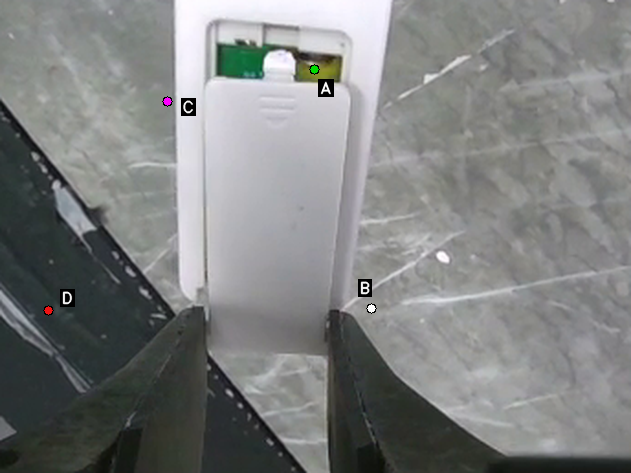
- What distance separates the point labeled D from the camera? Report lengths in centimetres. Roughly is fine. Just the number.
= 37
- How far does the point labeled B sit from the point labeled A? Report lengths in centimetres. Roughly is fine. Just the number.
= 27
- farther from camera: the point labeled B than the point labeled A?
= yep
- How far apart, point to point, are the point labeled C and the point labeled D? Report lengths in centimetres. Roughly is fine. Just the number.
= 13
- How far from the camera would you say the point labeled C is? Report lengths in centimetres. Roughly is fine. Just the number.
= 33
